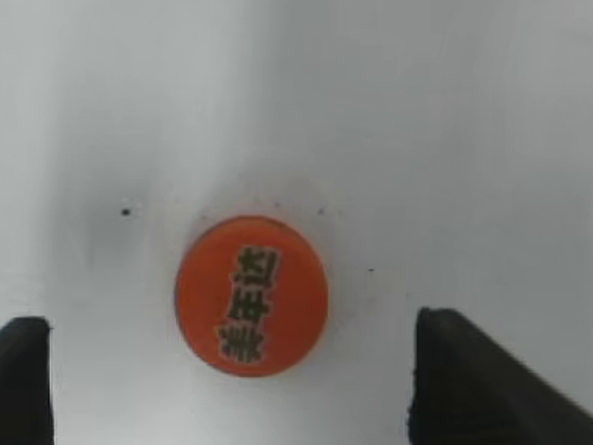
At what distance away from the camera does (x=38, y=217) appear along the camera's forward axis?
14.2 cm

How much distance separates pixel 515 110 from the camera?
0.142 m

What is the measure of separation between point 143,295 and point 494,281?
0.068m

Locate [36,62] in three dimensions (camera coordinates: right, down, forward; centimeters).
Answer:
(-4.9, -3.1, 13.8)

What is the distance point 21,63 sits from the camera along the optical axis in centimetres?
13.8

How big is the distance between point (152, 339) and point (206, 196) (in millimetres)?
31

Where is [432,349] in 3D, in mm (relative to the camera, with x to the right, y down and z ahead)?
(20, 18, 109)

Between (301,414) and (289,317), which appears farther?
(301,414)

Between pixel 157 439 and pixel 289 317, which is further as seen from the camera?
pixel 157 439

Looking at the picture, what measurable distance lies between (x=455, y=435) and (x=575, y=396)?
2.33 inches

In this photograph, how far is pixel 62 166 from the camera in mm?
141

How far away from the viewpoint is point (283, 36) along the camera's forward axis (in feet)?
0.455

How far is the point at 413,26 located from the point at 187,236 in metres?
0.058

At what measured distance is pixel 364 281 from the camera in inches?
5.74

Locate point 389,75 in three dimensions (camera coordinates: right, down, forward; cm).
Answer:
(1.7, -2.8, 14.0)

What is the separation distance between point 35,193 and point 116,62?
30 mm

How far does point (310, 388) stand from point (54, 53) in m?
0.082

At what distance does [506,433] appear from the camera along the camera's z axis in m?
0.087

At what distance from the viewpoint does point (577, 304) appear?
0.148 meters

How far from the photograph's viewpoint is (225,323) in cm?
12.8
